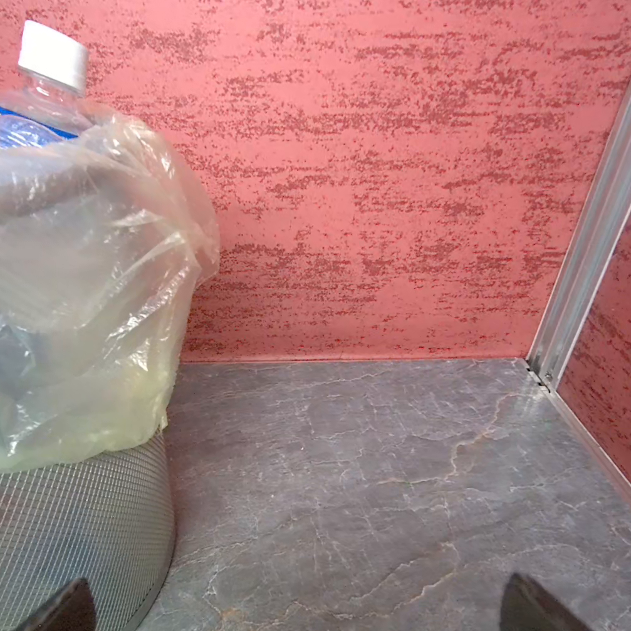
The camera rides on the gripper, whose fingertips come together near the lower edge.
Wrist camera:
Centering the tool tip on the bottle seen at (54, 56) calls for a sideways translation of 11.8 centimetres to the left.
For the fingertips to be even with the bottle seen at (54, 56), the arm must advance 19.9 centimetres.
In the eye-in-hand camera, the up/down gap between the gripper's aim and the bottle seen at (54, 56) is 12.1 centimetres up.
